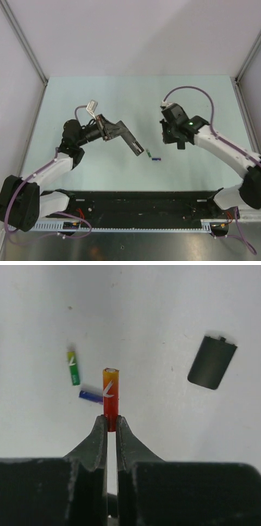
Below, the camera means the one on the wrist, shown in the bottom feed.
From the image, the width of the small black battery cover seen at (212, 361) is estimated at 1.5 inches.
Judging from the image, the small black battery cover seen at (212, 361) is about 2.3 inches long.
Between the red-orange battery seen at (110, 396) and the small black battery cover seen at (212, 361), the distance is 6.5 inches.
